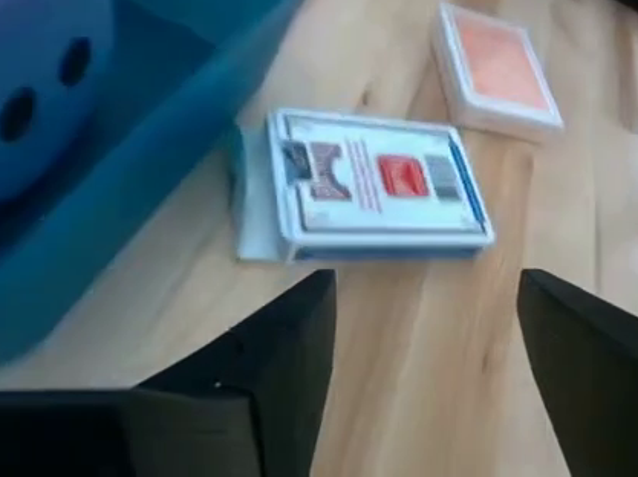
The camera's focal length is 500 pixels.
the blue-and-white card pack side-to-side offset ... 1.7 centimetres to the left
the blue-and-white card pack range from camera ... 20.6 centimetres
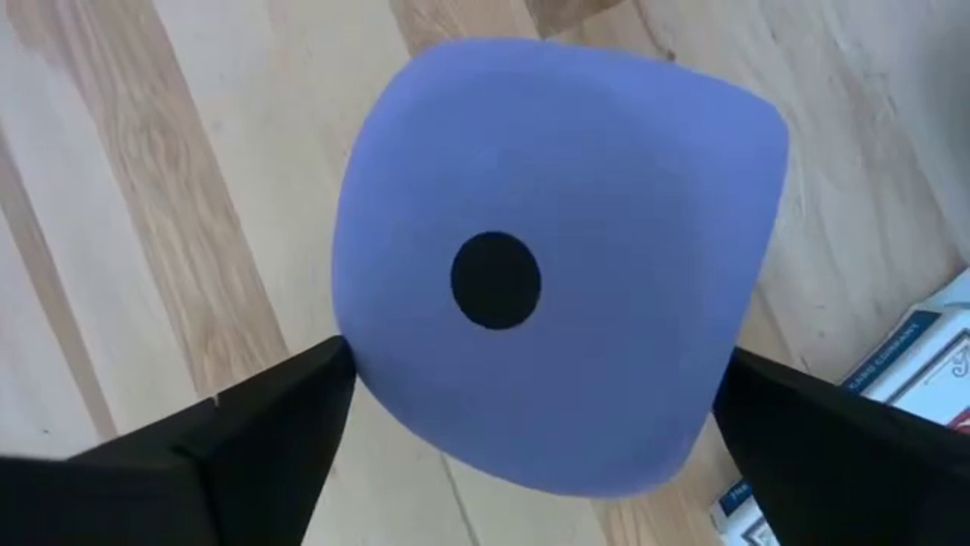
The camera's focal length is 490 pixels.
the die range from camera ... 8.4 centimetres
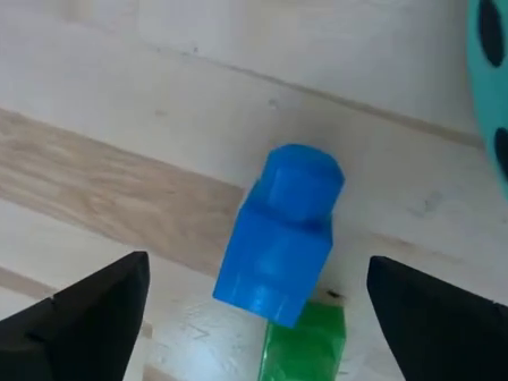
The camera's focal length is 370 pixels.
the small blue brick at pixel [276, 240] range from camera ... 11.8 centimetres
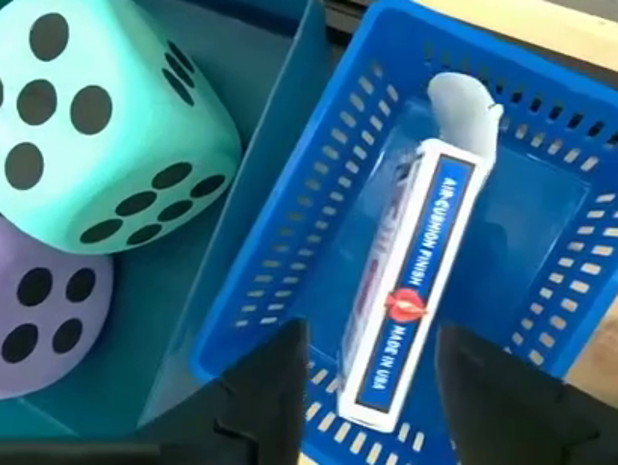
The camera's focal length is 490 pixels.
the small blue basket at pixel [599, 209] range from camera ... 18.0 centimetres
